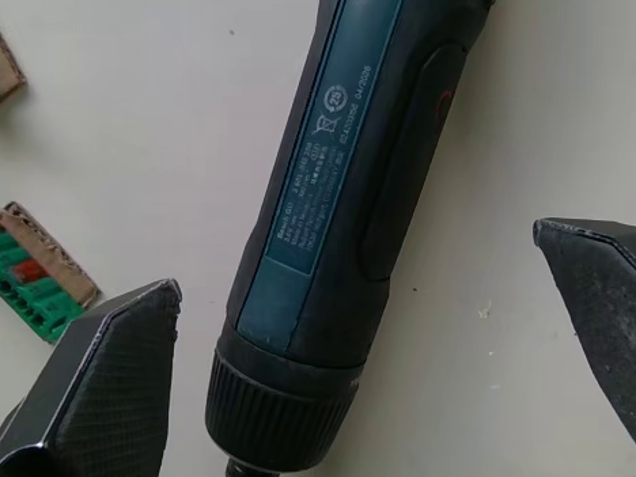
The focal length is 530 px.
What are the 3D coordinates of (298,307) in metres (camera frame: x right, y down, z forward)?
(-0.004, 0.015, 0.113)

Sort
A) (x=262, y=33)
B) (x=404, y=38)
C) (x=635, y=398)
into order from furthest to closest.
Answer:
(x=262, y=33) → (x=404, y=38) → (x=635, y=398)

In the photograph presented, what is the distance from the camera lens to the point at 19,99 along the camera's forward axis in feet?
0.501

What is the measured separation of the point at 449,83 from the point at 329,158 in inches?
1.13

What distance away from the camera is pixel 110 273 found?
0.517 feet

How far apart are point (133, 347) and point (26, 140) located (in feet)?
0.340

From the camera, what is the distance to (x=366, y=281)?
11.6 cm

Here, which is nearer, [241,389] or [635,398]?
[635,398]

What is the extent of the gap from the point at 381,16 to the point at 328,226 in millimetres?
43

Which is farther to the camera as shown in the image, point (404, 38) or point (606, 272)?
point (404, 38)

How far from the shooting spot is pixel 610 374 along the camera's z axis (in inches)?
3.16

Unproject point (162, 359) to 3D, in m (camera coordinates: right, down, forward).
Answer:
(-0.028, 0.022, 0.097)

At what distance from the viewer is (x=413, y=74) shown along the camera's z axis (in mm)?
104

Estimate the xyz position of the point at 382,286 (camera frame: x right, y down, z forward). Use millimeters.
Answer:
(14, 11, 117)

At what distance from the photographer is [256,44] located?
13.8 cm

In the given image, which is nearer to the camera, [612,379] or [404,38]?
[612,379]

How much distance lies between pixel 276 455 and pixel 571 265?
75mm

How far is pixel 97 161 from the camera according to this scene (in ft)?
0.501

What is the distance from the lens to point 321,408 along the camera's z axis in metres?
0.119

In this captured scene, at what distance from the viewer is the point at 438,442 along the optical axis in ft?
0.442

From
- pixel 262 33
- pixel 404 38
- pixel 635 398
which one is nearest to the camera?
pixel 635 398

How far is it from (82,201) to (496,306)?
119 millimetres
